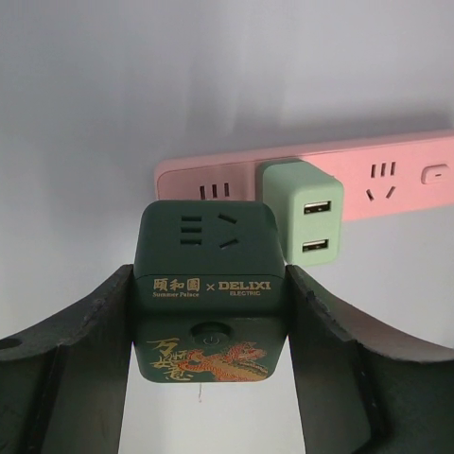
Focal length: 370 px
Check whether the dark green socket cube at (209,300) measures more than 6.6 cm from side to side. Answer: no
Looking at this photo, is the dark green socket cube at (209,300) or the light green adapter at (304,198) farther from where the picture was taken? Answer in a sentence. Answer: Of the dark green socket cube at (209,300) and the light green adapter at (304,198), the one farther from the camera is the light green adapter.
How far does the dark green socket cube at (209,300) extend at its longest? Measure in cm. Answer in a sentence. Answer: The estimate for the length of the dark green socket cube at (209,300) is 7.0 cm.
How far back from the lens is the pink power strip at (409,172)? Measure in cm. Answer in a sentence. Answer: In this image, the depth of the pink power strip at (409,172) is roughly 21.1 cm.
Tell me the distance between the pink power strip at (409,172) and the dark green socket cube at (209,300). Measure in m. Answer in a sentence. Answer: A string stretched from the pink power strip at (409,172) to the dark green socket cube at (209,300) would measure 0.156 m.
